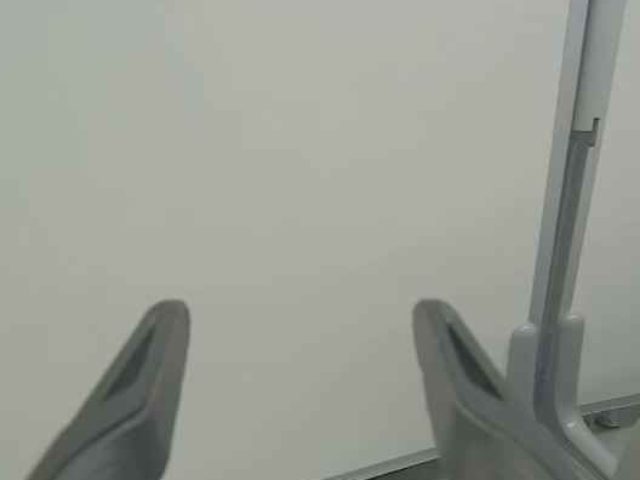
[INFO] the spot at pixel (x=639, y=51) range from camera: 70.5 cm
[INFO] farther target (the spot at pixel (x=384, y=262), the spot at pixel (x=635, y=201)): The spot at pixel (x=635, y=201)
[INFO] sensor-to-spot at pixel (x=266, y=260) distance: 61.3 cm
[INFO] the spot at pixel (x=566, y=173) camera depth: 73.0 cm
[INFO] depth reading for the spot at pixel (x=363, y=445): 73.6 cm
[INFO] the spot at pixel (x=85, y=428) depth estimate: 7.9 cm
